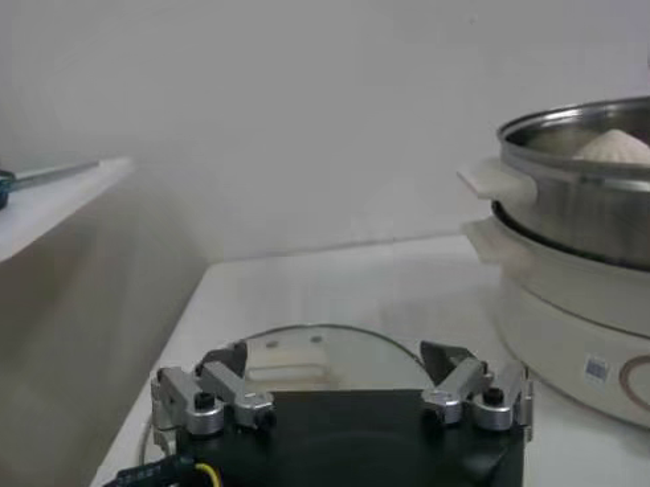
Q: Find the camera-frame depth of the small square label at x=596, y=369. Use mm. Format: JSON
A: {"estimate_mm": 348}
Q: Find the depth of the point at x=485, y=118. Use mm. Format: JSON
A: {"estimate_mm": 671}
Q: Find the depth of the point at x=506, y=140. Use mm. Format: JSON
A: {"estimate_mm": 387}
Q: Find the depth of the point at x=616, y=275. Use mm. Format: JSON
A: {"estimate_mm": 310}
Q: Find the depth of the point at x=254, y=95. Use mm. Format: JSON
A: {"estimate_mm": 649}
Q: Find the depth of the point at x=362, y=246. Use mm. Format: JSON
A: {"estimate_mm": 742}
